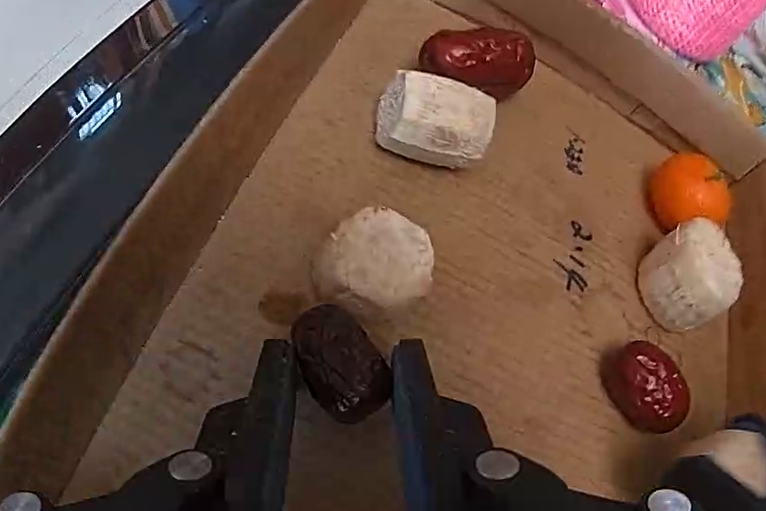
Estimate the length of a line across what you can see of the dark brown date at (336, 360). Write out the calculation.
True size: about 2.7 cm
Opposite edges: (303, 312), (371, 412)
Apparent size = sqrt((371 - 303)^2 + (412 - 312)^2) = 121 px
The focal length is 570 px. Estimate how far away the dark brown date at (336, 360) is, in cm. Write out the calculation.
Depth = focal length * true size / apparent size = 570 * 2.7 / 121 = 12.7 cm
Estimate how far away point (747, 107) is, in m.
0.30
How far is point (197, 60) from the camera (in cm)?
18.5
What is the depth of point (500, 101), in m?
0.20
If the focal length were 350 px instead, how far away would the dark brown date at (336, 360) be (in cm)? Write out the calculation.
Depth = focal length * true size / apparent size = 350 * 2.7 / 121 = 7.8 cm
